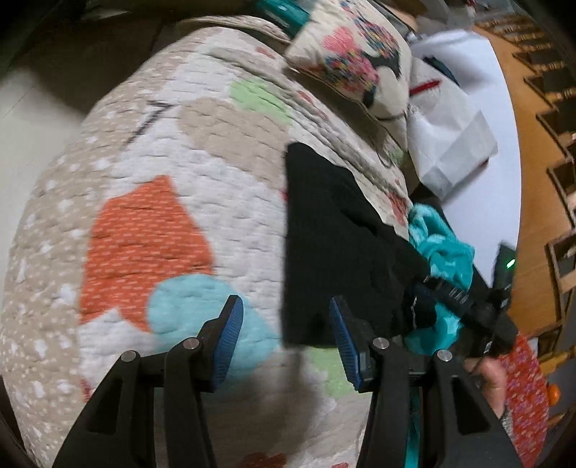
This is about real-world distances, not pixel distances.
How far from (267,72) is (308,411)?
1.303 ft

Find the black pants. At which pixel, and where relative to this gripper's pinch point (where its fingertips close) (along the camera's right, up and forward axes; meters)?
[331,230], offset (0.044, 0.046, 0.084)

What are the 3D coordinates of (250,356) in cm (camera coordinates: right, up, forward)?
(-2.5, -7.6, 13.4)

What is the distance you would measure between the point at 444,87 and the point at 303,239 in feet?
2.27

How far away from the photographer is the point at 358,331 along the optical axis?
0.08 m

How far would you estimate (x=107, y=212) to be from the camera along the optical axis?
102 millimetres

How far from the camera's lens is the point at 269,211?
0.19 m

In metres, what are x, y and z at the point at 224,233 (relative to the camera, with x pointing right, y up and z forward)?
(-0.044, 0.007, 0.150)

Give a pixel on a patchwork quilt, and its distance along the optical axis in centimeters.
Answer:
(216,187), 15.5 centimeters

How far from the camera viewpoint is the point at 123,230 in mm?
105

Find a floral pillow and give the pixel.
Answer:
(356, 61)

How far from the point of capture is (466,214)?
1.997ft

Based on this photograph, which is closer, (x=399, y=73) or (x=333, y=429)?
(x=333, y=429)

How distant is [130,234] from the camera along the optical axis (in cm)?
10.7

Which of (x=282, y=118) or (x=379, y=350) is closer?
(x=379, y=350)

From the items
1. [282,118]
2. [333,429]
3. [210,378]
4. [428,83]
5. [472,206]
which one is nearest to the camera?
[210,378]

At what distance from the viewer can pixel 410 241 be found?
462 mm

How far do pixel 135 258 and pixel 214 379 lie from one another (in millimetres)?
84

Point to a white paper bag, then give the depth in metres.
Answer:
(450, 144), 0.480 metres

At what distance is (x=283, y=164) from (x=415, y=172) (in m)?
0.62

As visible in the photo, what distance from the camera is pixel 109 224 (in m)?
0.10
